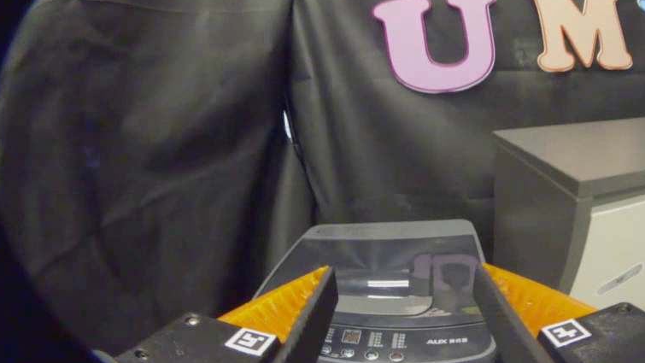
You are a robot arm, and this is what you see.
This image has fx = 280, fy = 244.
**Which is closest to the camera between pixel (272, 254) and pixel (218, 286)?**
pixel (218, 286)

**distance from camera to pixel (403, 155)?**
approx. 0.606 m

**Distance of pixel (376, 217) from the lens?**
approx. 0.684 m

**How far into the scene is pixel (341, 55), counting from the camera?**
approx. 0.595 m

